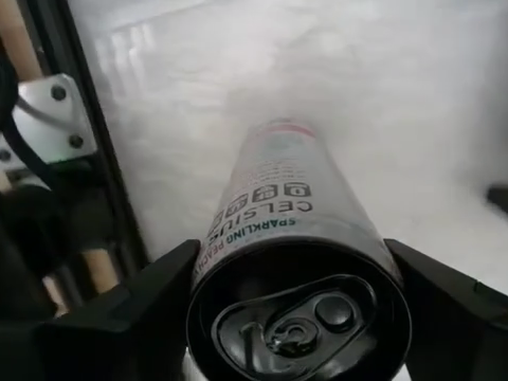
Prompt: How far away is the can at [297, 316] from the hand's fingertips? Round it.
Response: 3 cm

